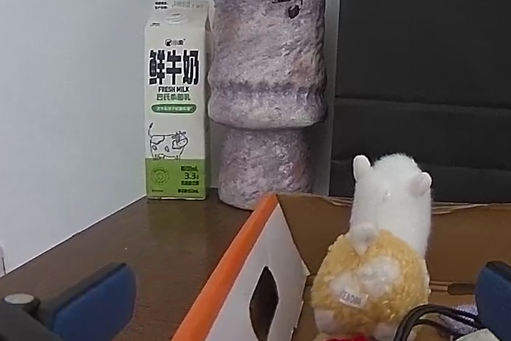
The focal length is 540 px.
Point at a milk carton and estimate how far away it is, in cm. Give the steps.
Pixel: (173, 92)
Edges: (175, 197), (176, 1)
Size in the image = √((176 − 175)² + (197 − 1)²) = 196 px
True size ≈ 22.8 cm
Depth = focal length × true size ÷ size in the image = 540 × 22.8 ÷ 196 = 62.8 cm
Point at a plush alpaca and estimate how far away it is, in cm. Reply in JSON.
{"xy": [372, 276], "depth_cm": 24.4}
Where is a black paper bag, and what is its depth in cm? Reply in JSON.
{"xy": [456, 69], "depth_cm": 52.1}
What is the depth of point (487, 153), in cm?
52.1
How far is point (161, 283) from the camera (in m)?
0.384
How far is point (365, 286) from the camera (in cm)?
24.2
